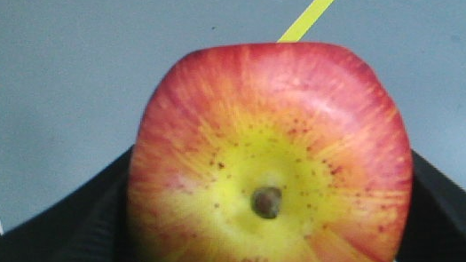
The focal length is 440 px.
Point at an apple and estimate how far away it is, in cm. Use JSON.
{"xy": [270, 182], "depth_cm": 9.7}
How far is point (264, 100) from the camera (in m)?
0.108
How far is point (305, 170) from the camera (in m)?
0.098
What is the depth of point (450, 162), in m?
1.146
